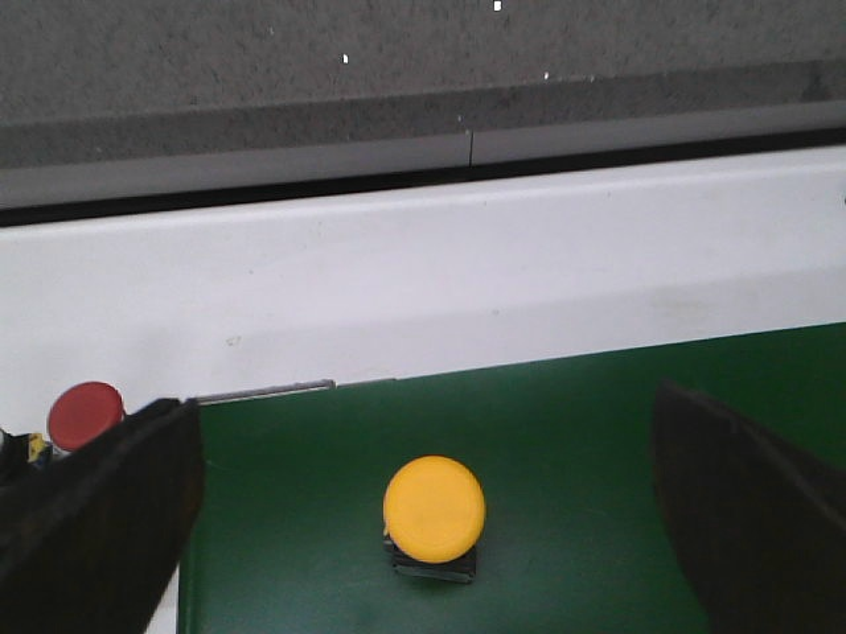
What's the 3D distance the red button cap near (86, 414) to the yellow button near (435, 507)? 0.197 metres.
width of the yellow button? 0.039 metres.
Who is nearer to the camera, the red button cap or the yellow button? The yellow button.
